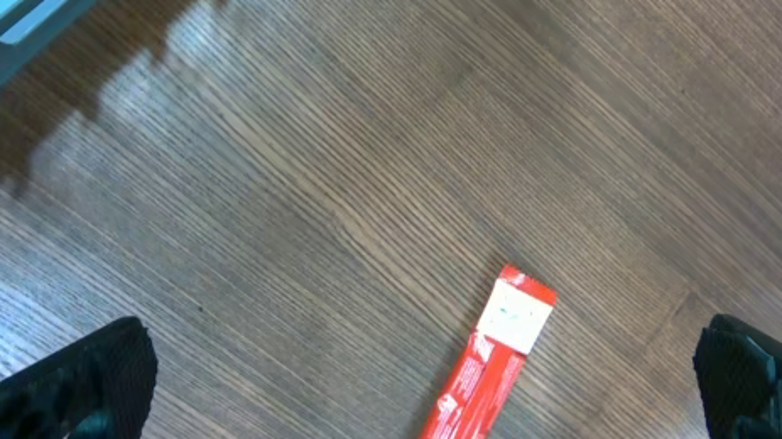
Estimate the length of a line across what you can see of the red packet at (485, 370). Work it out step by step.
Actual size ≈ 2.9 cm
Opposite edges: (459, 358), (512, 384)
Size in pixels = √((512 − 459)² + (384 − 358)²) = 59 px
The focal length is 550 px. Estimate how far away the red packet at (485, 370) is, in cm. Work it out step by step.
Depth = focal length × actual size ÷ size in pixels = 550 × 2.9 ÷ 59 = 27.0 cm
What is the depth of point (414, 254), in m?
0.255
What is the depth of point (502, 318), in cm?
25.6
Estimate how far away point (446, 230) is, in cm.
25.8
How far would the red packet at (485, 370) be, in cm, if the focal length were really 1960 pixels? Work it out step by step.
Depth = focal length × actual size ÷ size in pixels = 1960 × 2.9 ÷ 59 = 96.3 cm
